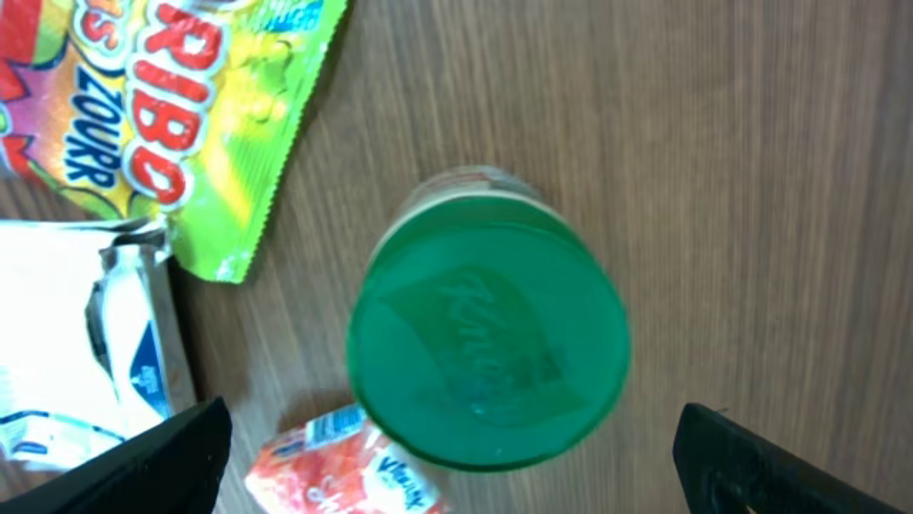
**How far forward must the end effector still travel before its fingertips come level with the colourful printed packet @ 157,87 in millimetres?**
85 millimetres

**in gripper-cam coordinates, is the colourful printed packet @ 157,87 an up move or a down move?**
Up

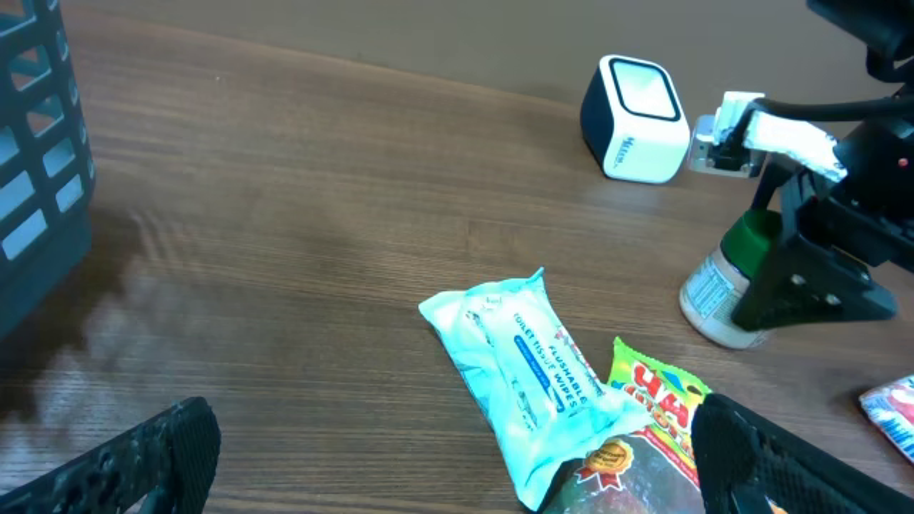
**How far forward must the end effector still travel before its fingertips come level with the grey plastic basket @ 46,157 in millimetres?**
144 millimetres

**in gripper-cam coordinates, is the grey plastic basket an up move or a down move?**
Up

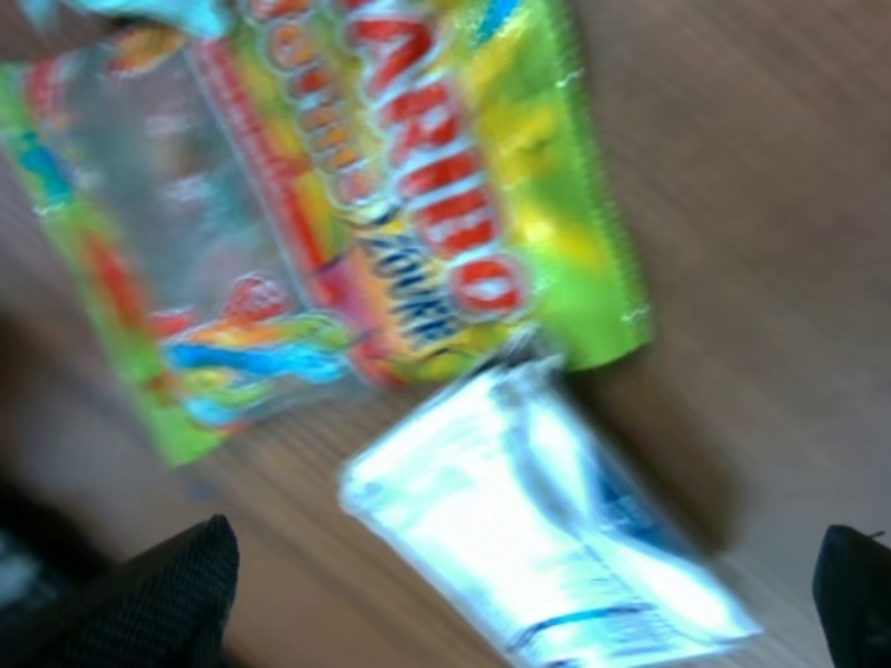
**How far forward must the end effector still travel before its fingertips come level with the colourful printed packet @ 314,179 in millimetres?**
94 millimetres

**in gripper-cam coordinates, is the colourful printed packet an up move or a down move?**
Up

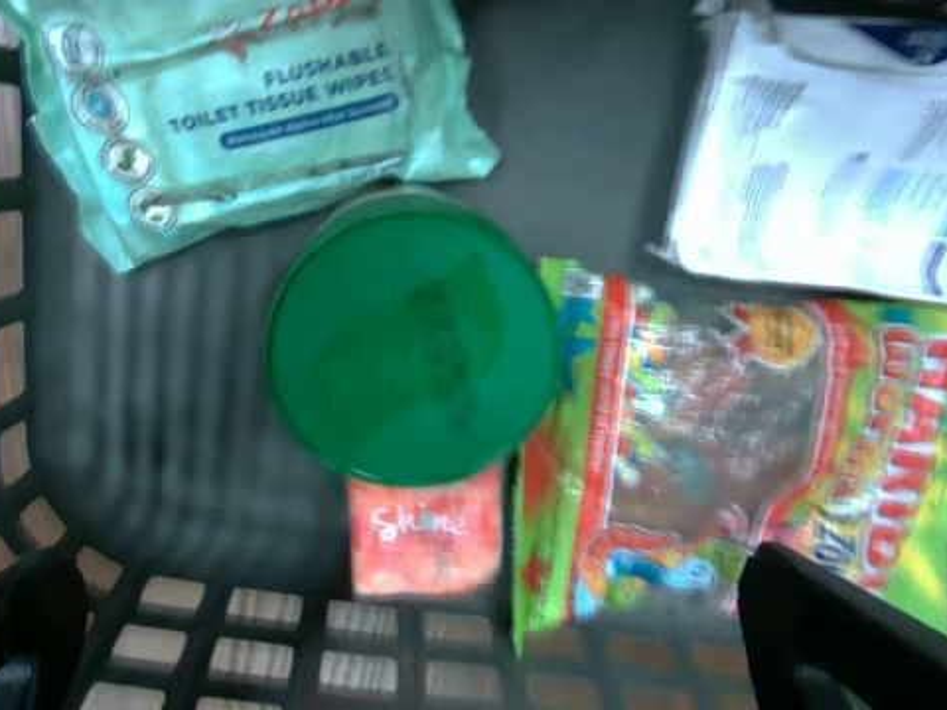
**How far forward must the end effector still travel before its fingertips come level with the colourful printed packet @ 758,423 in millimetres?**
113 millimetres

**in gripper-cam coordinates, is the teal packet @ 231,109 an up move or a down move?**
Up

